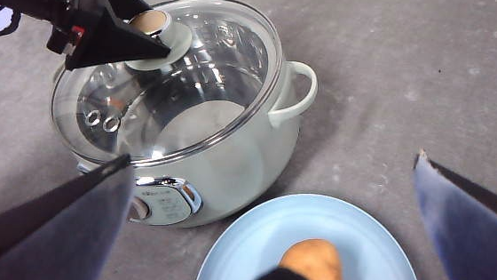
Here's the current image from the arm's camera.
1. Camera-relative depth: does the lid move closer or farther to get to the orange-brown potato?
Closer
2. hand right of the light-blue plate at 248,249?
Yes
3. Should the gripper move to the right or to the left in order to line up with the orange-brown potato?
Right
